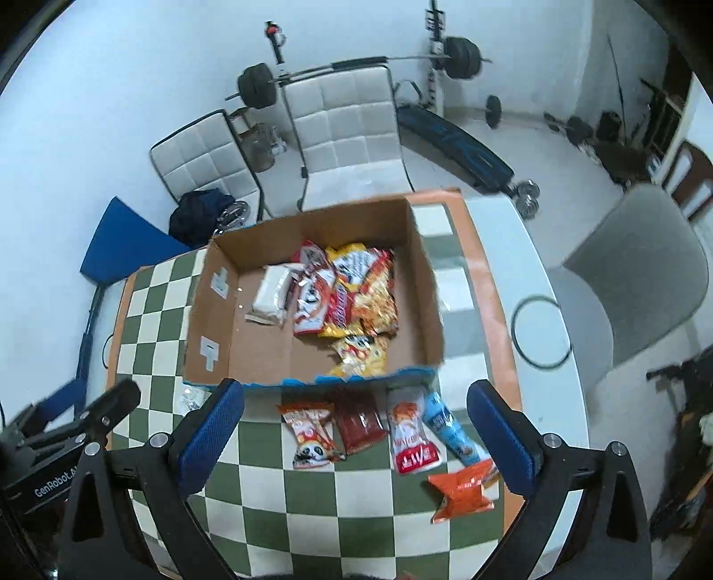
**What is the true 3D distance from the spot at pixel <545, 414> to the spot at pixel <158, 247>? Roughly is fine.**
1158 mm

**Work out which of the spot at pixel <411, 283> and the spot at pixel <517, 189> is closer to the camera.**
the spot at pixel <411, 283>

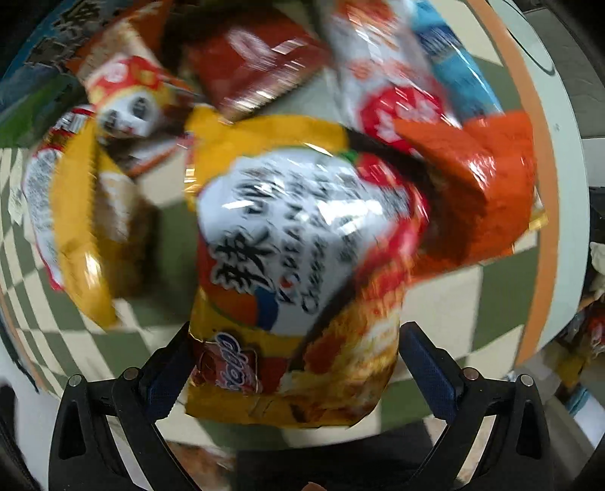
**What is the true 3D distance from the spot at pixel <295, 128> to the spot at pixel <263, 343>? Roughly is fine.**
81 mm

**Work out which of the spot at pixel <224, 396> and the spot at pixel <257, 175> is closer to the camera.**
the spot at pixel <257, 175>

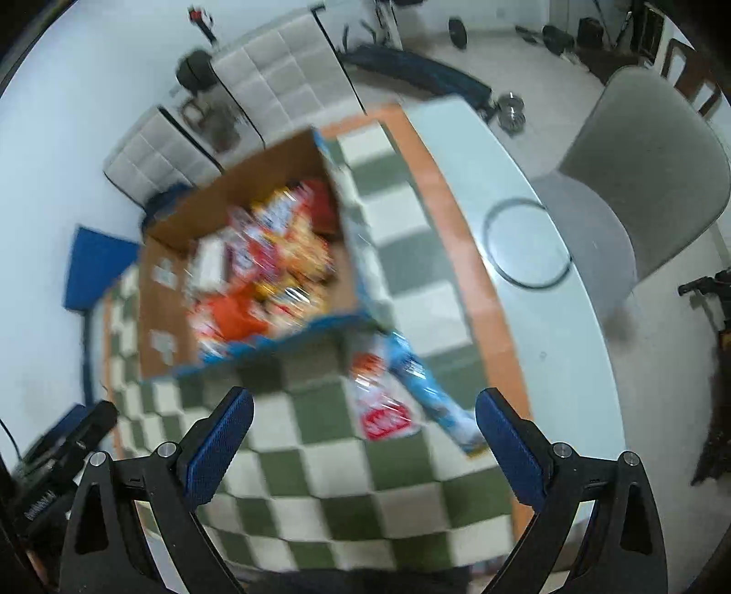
**What is the true 3D distance from the spot at pixel <190, 272> to the spot at pixel <188, 189>? Roughly is fine.**
755 mm

**Work out which of the spot at pixel <190, 272> and the spot at pixel <185, 194> is closer to the camera.**
the spot at pixel <190, 272>

